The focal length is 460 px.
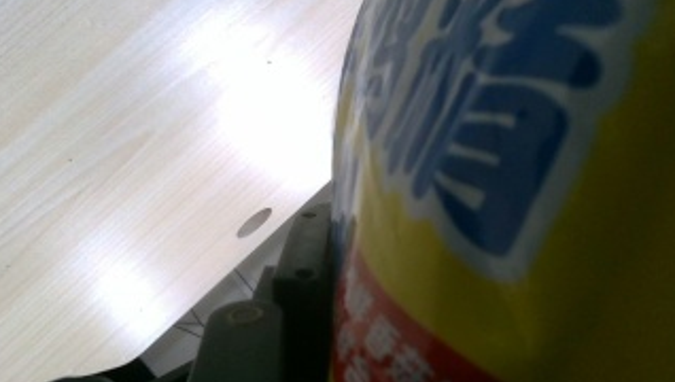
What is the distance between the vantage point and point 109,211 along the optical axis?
0.272 meters

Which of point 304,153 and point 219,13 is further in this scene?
point 304,153

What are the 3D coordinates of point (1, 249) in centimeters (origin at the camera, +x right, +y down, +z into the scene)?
(-16.9, 3.0, 23.7)

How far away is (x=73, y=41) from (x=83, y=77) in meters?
0.018

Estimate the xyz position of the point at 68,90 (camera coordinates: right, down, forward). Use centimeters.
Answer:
(-11.2, -4.2, 19.9)

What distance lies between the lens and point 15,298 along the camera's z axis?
0.270 meters

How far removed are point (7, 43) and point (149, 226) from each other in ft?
0.520

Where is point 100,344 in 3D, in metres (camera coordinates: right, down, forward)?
(-0.197, 0.128, 0.386)

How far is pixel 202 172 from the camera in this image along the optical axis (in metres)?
0.306

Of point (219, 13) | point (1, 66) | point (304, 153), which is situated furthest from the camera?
point (304, 153)

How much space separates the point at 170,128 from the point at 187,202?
77 mm

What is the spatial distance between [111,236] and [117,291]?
7.4cm

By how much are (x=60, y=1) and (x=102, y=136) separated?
73mm

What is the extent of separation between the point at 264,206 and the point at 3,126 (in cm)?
23.4

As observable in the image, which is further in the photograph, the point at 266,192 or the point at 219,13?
the point at 266,192

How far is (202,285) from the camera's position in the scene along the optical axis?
44.3 cm

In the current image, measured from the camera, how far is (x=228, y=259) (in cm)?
44.4

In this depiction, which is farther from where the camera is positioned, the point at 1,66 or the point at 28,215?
the point at 28,215

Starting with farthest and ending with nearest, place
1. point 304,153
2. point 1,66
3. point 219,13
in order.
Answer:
point 304,153, point 219,13, point 1,66

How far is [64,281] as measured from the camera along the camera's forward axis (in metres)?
0.291

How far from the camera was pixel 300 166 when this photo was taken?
39.8cm

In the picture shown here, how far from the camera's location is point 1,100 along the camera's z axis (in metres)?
0.183

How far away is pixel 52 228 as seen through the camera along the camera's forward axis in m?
0.251
